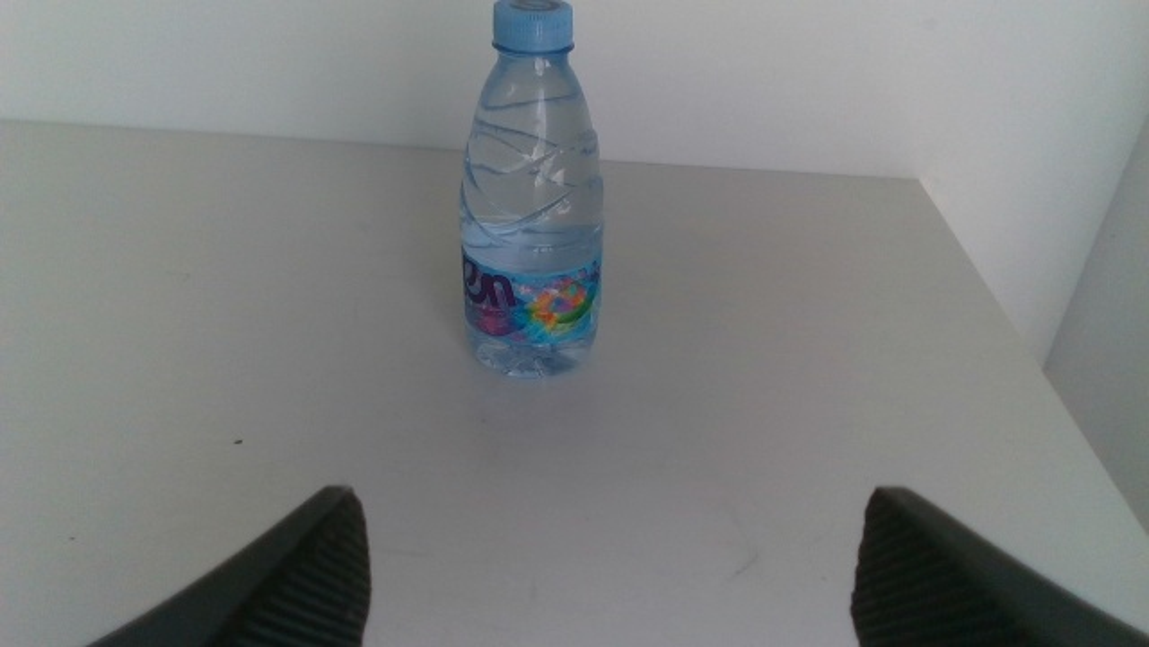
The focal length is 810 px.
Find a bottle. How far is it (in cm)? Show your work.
Location: (532, 180)
Edge pixels: (462, 188), (602, 188)
Span in pixels = 602 - 462 = 140 px
Physical span: about 6.2 cm
Distance = focal length * physical span / span in pixels = 810 * 6.2 / 140 = 35.9 cm
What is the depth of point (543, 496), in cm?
32.3
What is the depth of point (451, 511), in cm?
31.4
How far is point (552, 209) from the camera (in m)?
0.343
